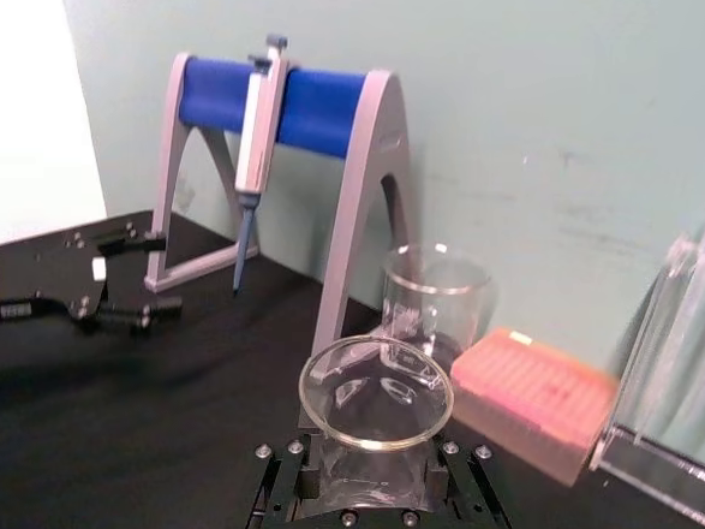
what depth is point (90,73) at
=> Approximately 89.6 cm.
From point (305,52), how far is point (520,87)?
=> ~25.2 cm
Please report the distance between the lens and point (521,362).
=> Roughly 40.5 cm.
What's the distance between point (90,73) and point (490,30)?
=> Close to 82.2 cm.
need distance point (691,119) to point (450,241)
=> ~21.7 cm
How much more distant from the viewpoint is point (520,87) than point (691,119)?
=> Around 6.7 cm deeper.
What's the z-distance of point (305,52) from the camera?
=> Depth: 52.3 cm.
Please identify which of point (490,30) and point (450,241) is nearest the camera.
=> Going with point (490,30).
